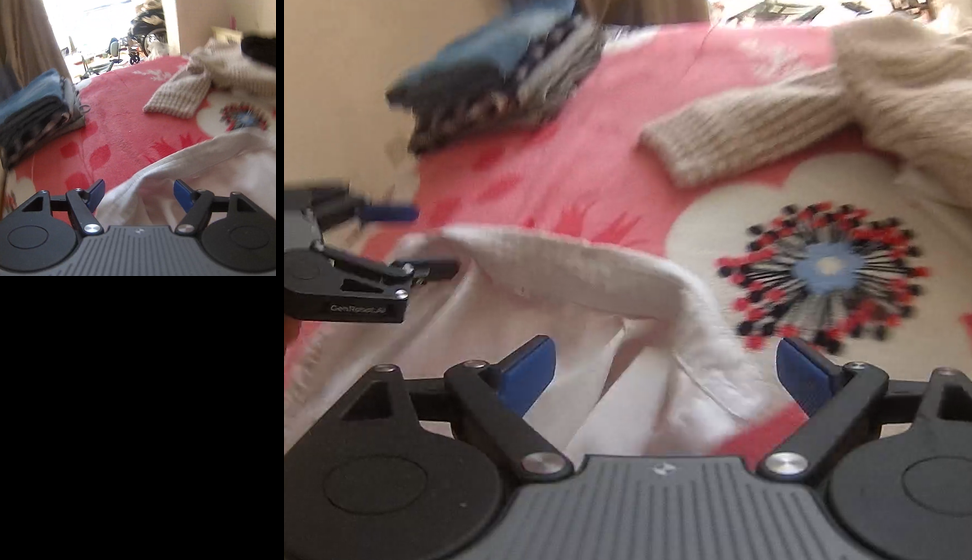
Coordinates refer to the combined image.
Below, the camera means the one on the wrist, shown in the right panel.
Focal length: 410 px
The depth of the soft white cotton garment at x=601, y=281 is 236 millimeters.
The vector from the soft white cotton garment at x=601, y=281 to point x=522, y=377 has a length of 123 millimeters.
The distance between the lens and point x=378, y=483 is 50 millimeters.
